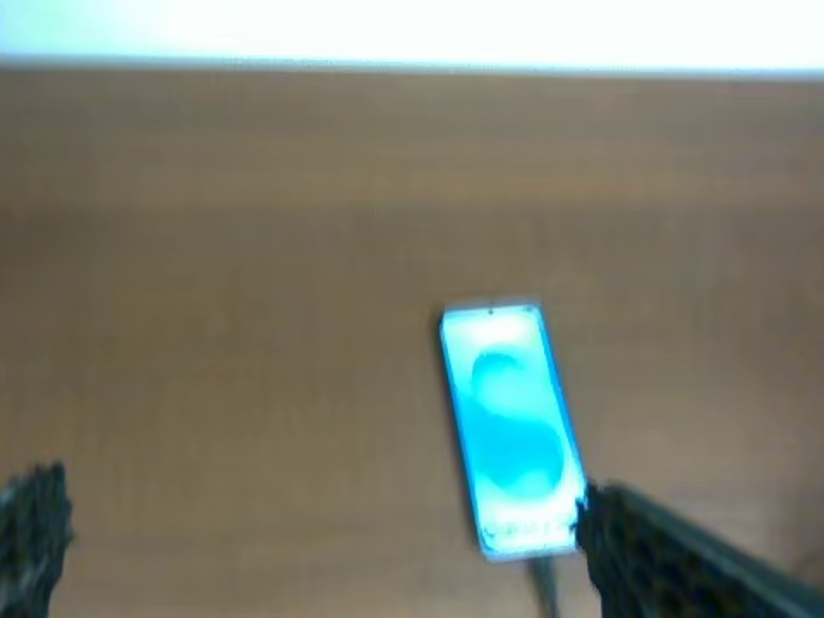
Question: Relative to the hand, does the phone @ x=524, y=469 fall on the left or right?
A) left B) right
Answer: B

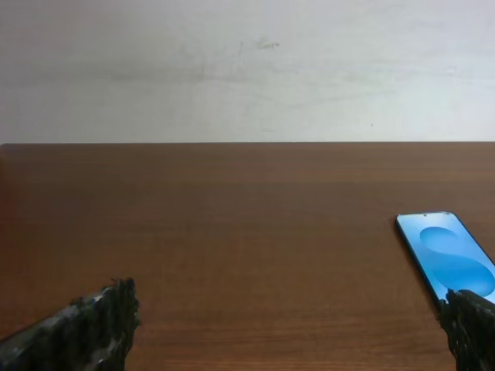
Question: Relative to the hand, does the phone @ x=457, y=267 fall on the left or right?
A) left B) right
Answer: B

